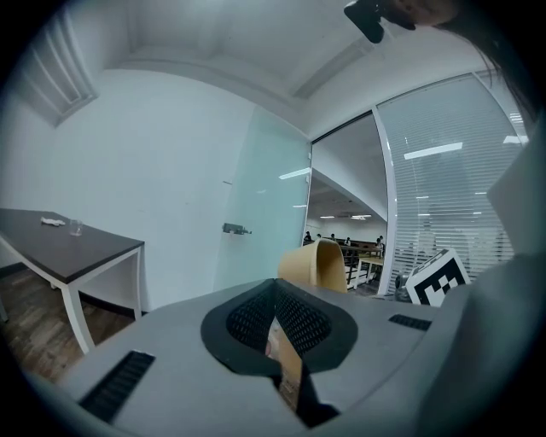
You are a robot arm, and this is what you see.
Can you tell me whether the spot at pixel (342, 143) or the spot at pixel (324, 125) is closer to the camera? spot at pixel (324, 125)
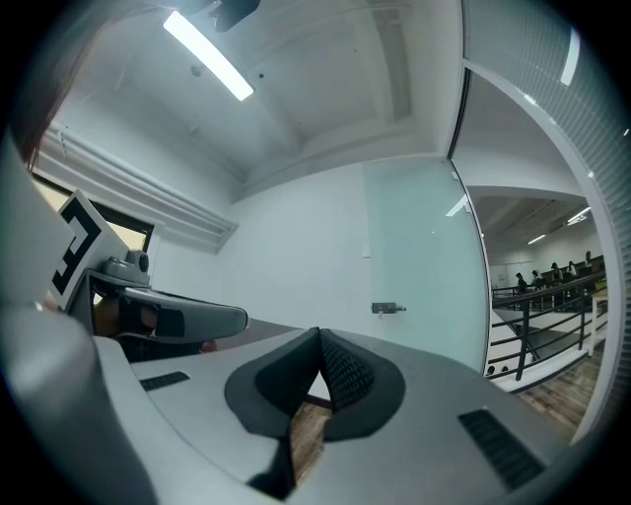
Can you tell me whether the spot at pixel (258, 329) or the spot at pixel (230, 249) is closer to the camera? spot at pixel (258, 329)
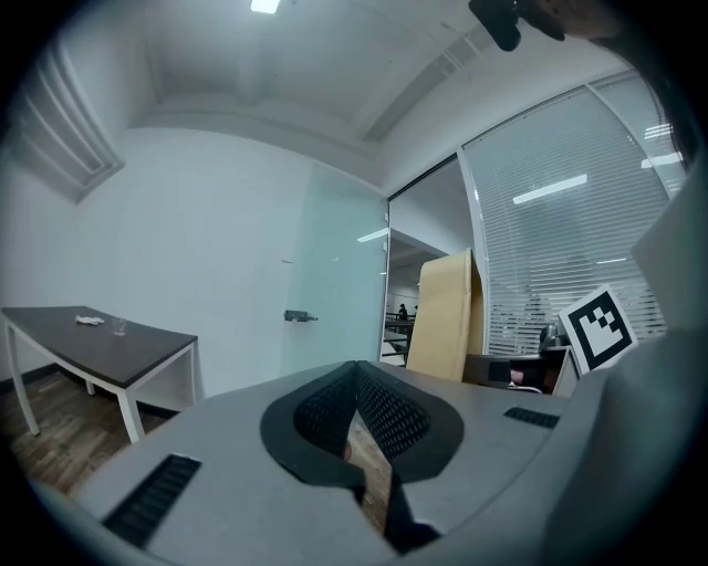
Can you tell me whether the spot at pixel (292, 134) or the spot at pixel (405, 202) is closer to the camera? spot at pixel (292, 134)
